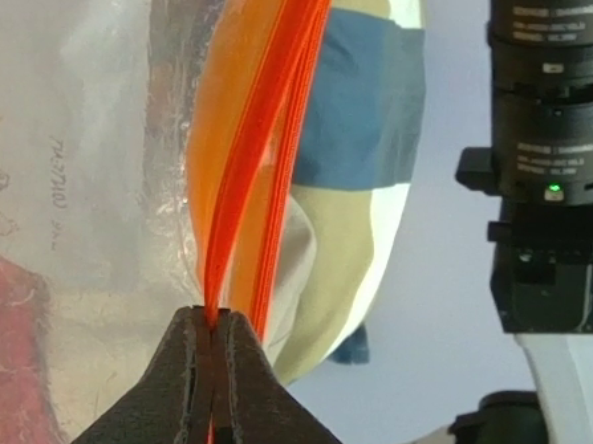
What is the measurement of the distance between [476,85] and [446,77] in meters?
0.035

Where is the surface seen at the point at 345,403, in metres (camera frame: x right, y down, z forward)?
(0.060, 0.234, 1.119)

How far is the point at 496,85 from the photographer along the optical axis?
0.362 meters

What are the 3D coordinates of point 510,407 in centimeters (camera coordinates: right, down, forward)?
(14.9, 13.2, 62.6)

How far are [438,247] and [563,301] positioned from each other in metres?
0.649

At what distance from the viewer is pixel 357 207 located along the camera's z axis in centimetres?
81.3

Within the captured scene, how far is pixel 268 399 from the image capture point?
0.102 m

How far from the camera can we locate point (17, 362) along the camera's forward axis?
1.702ft

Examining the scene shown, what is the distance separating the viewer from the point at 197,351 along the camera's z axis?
0.120m

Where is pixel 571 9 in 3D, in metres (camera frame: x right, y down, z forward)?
(0.101, -0.079, 0.331)

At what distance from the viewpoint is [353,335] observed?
1.091 meters

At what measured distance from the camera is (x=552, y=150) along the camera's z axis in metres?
0.361

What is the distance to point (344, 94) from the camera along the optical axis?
2.555ft

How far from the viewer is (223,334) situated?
12.9cm
